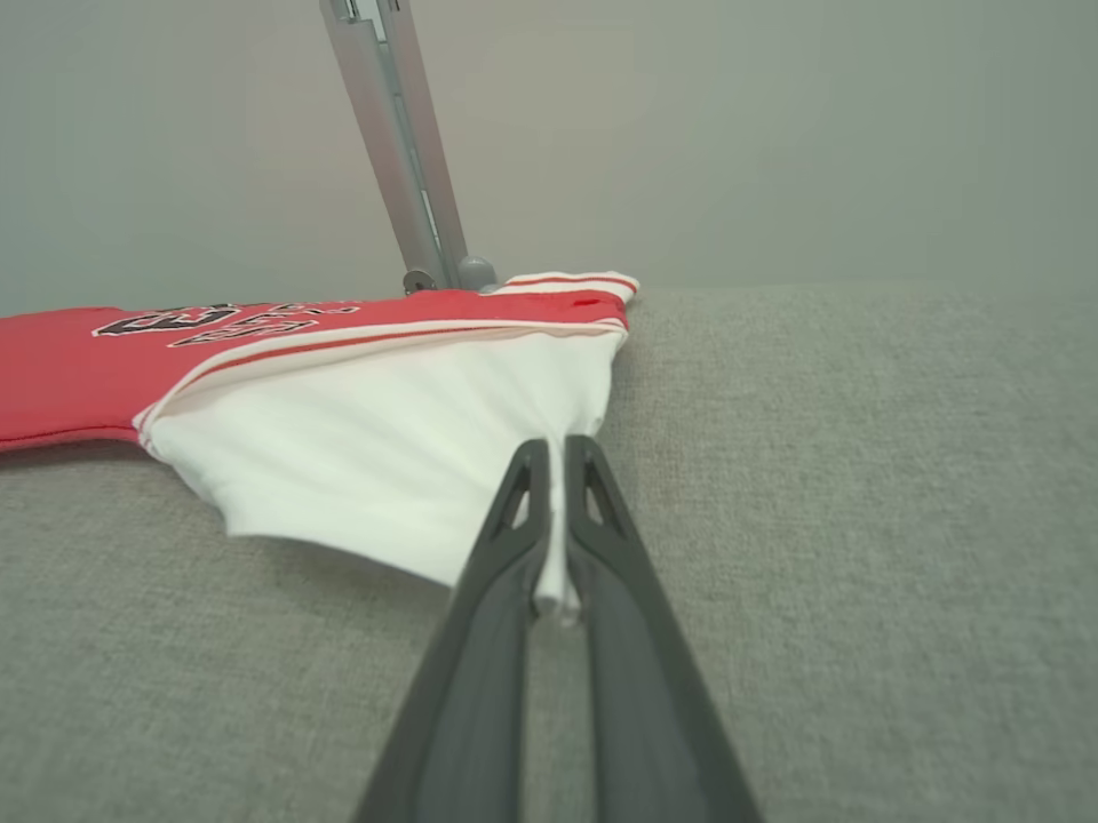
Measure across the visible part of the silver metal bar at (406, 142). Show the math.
True size ≈ 7.4 cm
Edges: (368, 155), (439, 133)
Size in pixels = sqrt((439 - 368)^2 + (155 - 133)^2) = 74 px
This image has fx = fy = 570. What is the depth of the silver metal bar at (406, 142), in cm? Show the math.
Distance from the camera = focal length * true size / size in pixels = 570 * 7.4 / 74 = 57.0 cm
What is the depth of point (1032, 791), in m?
0.11
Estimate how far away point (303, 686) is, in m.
0.14
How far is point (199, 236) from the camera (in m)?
0.63
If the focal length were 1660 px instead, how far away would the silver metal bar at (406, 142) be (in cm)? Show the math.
Distance from the camera = focal length * true size / size in pixels = 1660 * 7.4 / 74 = 166.0 cm
